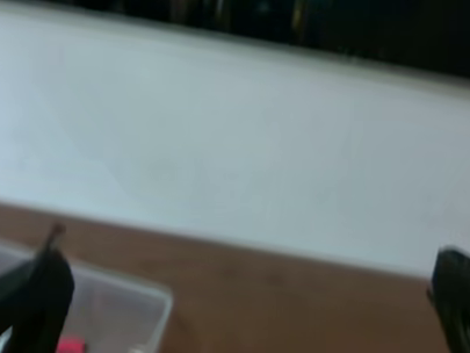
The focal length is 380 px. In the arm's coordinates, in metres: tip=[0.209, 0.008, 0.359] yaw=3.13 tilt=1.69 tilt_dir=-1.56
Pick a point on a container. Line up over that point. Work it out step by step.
Container: at (121, 305)
Where the gripper would land: below the picture
Error right in the picture ≈ -0.127 m
Error up in the picture ≈ 0.311 m
Picture right, in the arm's axes = (cos(yaw), sin(yaw)) = (cos(3.13), sin(3.13)) = (-1.000, 0.012)
Picture up, in the arm's axes = (-sin(yaw), cos(yaw)) = (-0.012, -1.000)
Move = error right × picture right + error up × picture up = -0.127 × (-1.000, 0.012) + 0.311 × (-0.012, -1.000) = (0.123, -0.313) m
New position = tip + move = (0.209, 0.008) + (0.123, -0.313) = (0.332, -0.305) m
Distance to move = √(0.123² + (-0.313)²) = 0.336 m
Lined up already (within 0.02 m)? 0.336 ≥ 0.02, so no
